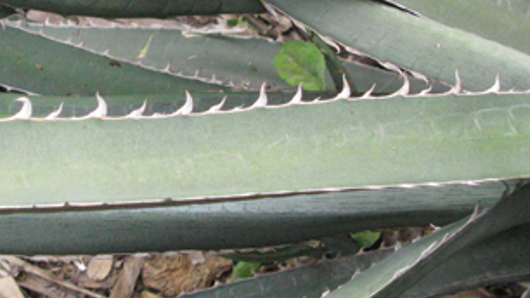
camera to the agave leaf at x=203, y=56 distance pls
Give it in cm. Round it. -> 37
